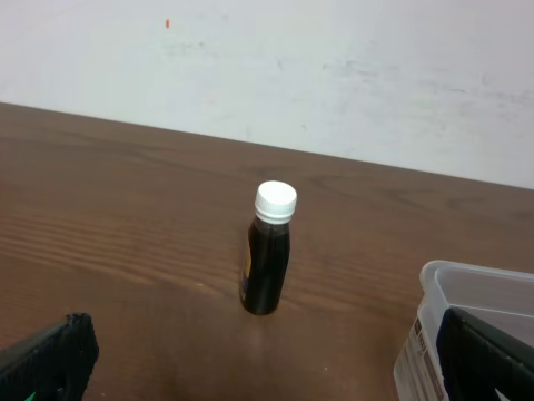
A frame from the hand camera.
Prompt: how wide would u say the white cap at (276, 195) is
(Unit: inches) Round it.
Response: 1 inch.

Prompt: Determine whether the dark bottle at (269, 235) is wider than 1.8 inches. Yes or no?
Response: No.

